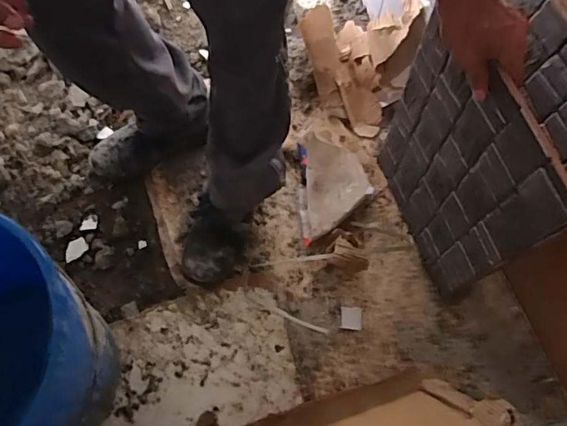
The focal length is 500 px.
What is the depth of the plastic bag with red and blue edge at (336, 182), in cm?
96.4
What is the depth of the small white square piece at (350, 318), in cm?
89.8
